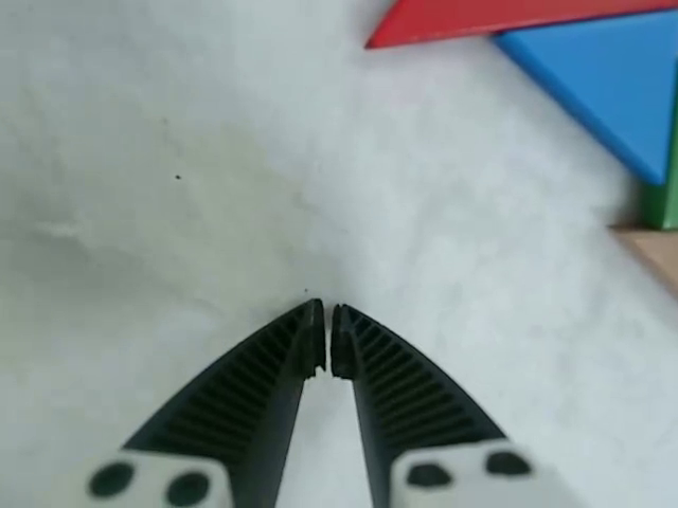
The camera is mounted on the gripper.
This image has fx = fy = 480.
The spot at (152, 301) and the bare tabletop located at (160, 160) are four centimetres apart.
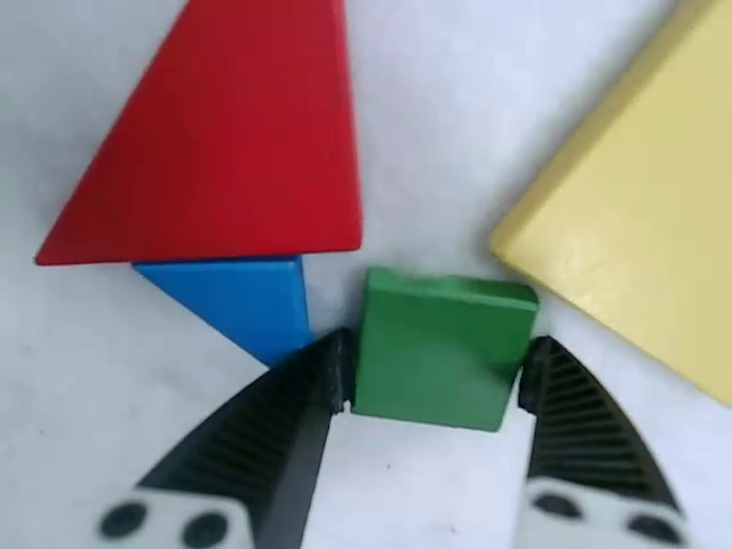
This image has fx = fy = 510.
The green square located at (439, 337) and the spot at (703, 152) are six centimetres apart.
